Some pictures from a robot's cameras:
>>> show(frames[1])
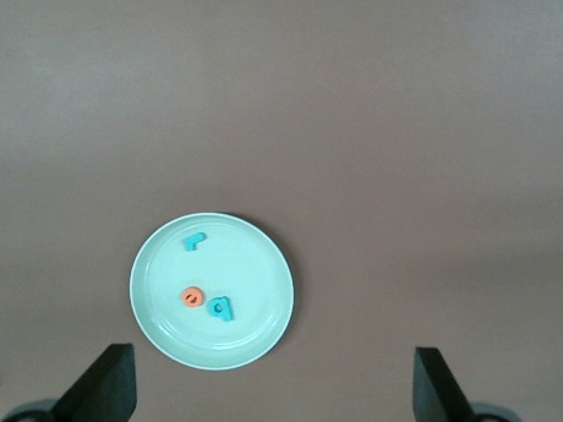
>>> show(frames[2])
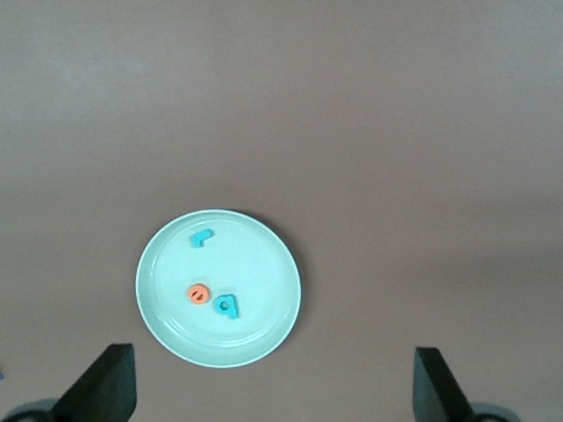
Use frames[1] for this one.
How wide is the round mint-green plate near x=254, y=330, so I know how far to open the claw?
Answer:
approx. 19.9 cm
